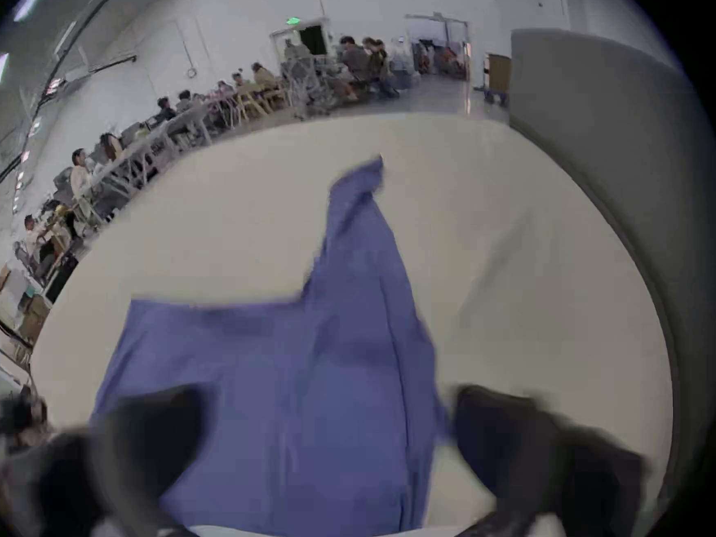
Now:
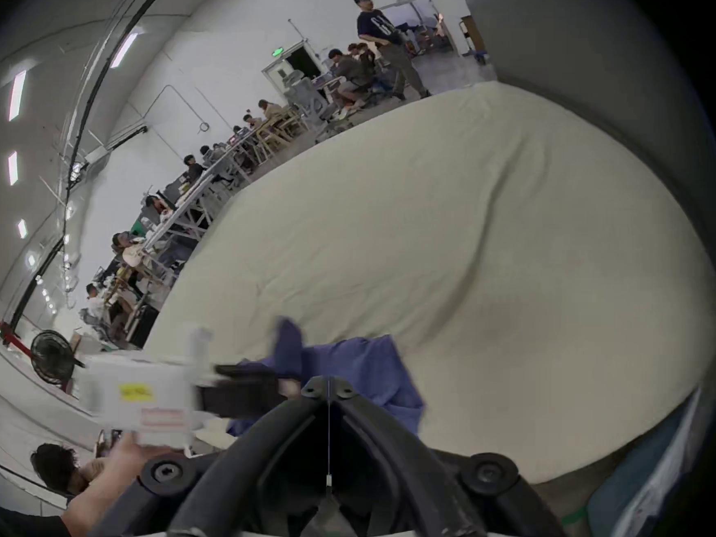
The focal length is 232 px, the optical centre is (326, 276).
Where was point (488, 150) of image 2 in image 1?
[480, 211]
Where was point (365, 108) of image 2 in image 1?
[355, 103]
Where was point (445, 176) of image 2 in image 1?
[410, 232]
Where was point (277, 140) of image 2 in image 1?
[256, 109]
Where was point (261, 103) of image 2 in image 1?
[255, 65]
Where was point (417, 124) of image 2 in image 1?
[400, 140]
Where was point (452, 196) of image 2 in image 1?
[409, 272]
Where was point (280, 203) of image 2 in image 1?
[207, 189]
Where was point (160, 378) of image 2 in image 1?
out of view
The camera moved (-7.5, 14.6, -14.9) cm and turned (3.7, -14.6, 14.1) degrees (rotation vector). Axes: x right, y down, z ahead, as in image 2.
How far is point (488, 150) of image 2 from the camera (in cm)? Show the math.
Match in image 1: (480, 211)
Lens distortion: too large to triangulate
Estimated depth ≈ 45.0 cm
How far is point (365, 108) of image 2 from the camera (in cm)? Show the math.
Match in image 1: (355, 103)
Lens distortion: too large to triangulate
Estimated depth ≈ 345.4 cm
